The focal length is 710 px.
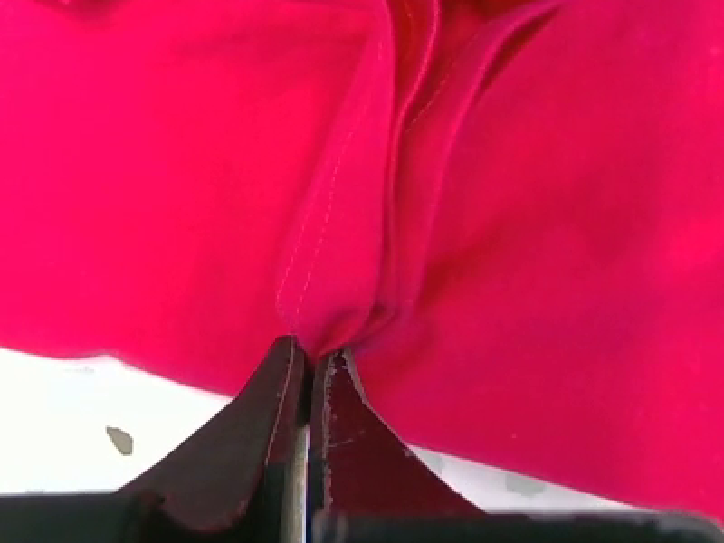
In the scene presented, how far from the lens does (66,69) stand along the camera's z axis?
192 millimetres

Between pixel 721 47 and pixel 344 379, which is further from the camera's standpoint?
pixel 721 47

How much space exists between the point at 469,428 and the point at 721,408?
61 millimetres

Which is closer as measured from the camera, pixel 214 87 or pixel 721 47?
pixel 721 47

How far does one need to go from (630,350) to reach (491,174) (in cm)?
5.5

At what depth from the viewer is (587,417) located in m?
0.18

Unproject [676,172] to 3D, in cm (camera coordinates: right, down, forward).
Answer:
(7.6, -2.4, 17.0)

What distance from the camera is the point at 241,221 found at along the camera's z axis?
7.41 inches

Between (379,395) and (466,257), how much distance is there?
0.04m

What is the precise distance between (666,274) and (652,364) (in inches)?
0.90

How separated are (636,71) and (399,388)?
98 mm

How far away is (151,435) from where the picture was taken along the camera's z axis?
20.6 centimetres

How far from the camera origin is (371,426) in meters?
0.10

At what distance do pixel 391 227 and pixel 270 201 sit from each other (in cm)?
3.6

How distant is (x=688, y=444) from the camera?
17.6 cm

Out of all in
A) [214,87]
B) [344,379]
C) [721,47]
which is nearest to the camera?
[344,379]

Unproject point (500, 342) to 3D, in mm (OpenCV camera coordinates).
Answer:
(34, 18, 176)

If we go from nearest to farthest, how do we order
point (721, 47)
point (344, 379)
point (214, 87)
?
1. point (344, 379)
2. point (721, 47)
3. point (214, 87)

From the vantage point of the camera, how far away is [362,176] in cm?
17.4

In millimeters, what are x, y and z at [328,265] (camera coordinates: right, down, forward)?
(-8, -2, 174)

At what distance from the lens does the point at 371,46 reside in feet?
0.59

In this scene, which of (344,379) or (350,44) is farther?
(350,44)

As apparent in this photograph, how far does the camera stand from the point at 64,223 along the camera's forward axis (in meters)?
0.20
